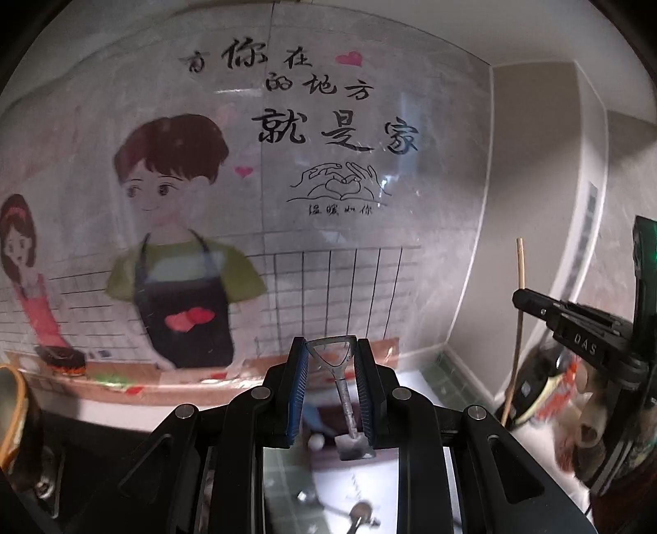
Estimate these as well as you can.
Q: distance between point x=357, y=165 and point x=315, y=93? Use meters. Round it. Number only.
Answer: 0.12
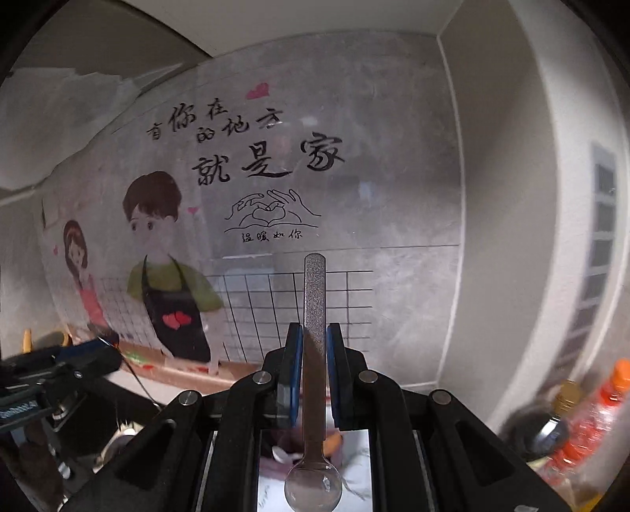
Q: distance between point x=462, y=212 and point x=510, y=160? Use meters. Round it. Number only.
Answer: 0.14
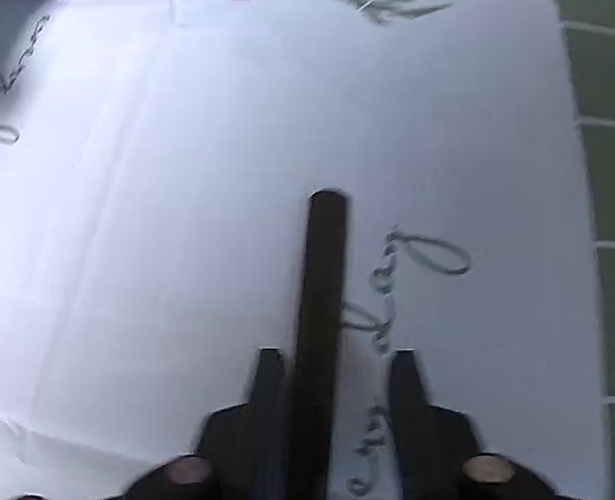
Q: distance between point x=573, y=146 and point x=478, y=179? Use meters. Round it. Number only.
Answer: 0.04
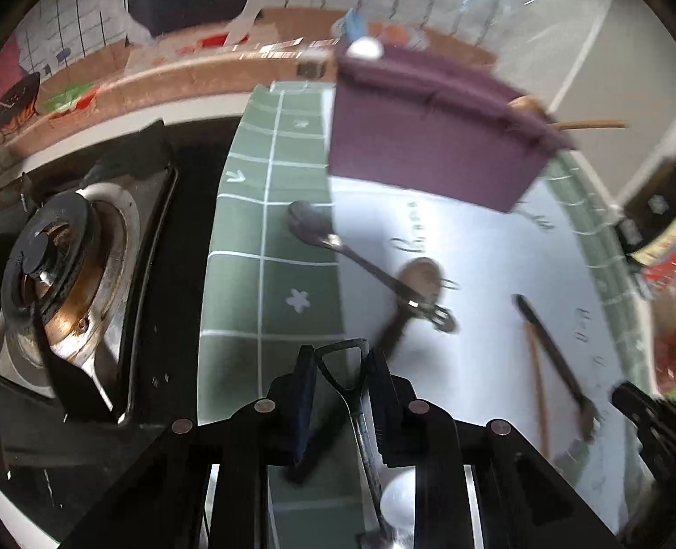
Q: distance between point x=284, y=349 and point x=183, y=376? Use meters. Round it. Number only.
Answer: 0.06
